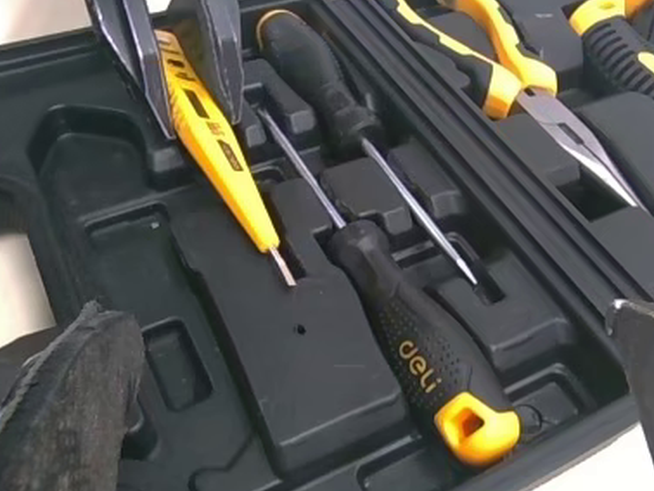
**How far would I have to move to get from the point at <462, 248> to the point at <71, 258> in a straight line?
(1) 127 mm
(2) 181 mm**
(1) 127 mm

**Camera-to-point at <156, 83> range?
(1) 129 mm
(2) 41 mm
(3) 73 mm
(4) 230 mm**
(4) 230 mm

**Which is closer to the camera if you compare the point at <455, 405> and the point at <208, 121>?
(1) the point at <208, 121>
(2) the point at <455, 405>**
(2) the point at <455, 405>

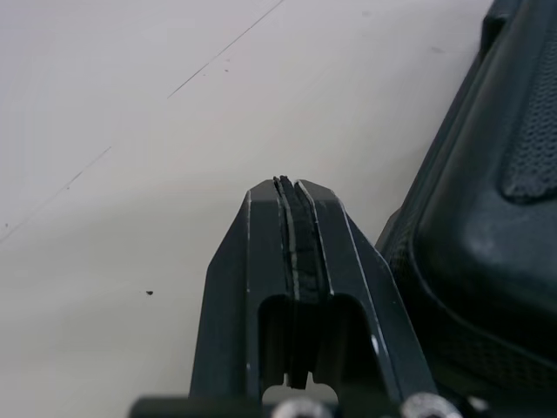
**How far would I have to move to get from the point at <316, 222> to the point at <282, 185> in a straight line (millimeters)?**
20 mm

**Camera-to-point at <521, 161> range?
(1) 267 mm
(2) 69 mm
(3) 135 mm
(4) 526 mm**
(2) 69 mm

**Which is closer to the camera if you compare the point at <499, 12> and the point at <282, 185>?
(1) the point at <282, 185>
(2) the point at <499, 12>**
(1) the point at <282, 185>

